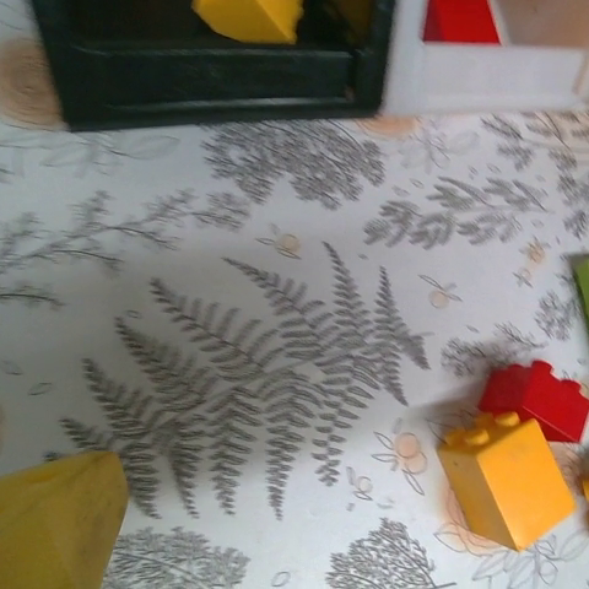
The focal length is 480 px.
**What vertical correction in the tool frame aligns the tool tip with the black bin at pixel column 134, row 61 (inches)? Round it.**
up 3 inches

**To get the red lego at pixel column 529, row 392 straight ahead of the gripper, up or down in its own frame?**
down

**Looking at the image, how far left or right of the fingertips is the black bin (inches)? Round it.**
left 3 inches

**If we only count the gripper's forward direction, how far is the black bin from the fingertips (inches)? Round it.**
4 inches

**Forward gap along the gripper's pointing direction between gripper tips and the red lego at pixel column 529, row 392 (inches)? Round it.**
3 inches

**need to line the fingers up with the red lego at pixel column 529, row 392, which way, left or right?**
right

